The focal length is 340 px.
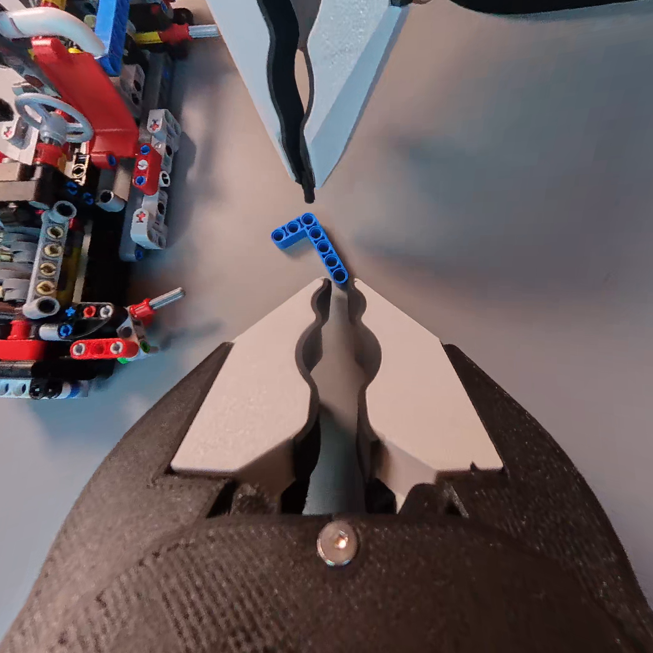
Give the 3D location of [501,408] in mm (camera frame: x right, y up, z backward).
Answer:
(40, -18, -76)

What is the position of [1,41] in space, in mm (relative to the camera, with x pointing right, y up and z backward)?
(-123, 109, -129)

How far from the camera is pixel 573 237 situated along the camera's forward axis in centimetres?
14.7

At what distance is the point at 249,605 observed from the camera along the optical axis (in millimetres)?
46

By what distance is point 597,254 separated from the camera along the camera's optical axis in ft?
0.474

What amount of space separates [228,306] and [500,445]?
5.17 inches

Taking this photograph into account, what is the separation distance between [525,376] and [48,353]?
202 mm

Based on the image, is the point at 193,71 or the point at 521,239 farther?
the point at 193,71

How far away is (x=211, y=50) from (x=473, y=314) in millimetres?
206

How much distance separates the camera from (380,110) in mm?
170

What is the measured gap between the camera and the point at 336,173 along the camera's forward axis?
0.167 metres

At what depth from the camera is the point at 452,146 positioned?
161mm

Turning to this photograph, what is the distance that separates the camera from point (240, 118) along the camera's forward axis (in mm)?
180

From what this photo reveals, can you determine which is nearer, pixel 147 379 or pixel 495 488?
pixel 495 488

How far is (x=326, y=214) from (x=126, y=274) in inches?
4.09

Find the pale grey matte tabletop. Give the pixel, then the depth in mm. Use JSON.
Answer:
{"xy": [546, 303], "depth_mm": 145}

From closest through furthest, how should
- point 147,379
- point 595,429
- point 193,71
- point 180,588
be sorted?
point 180,588 < point 595,429 < point 147,379 < point 193,71

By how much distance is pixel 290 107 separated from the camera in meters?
0.115
